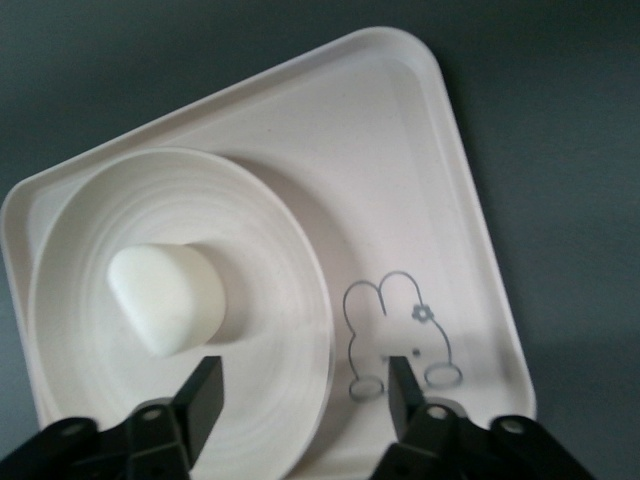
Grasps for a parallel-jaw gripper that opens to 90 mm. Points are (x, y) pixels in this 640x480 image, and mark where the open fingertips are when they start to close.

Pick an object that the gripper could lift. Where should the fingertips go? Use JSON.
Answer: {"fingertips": [[173, 223], [179, 366]]}

